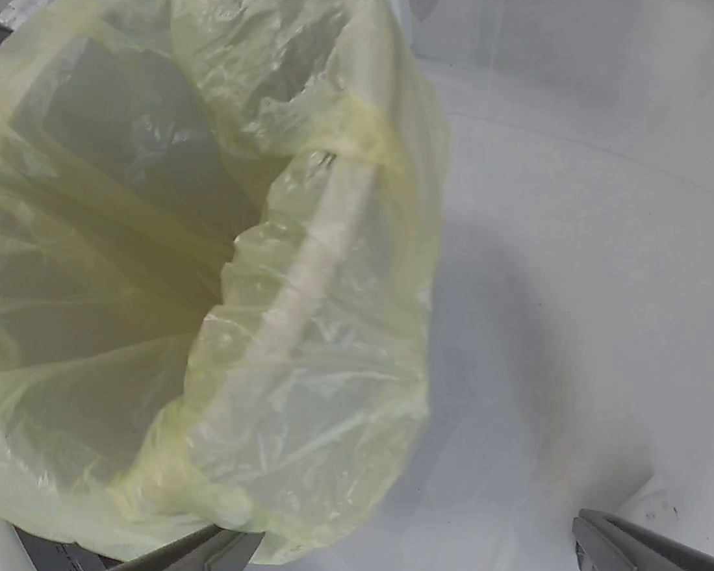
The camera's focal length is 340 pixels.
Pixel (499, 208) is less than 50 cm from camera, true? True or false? True
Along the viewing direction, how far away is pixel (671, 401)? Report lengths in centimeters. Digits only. 21.1
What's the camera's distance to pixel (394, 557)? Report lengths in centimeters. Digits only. 24.8
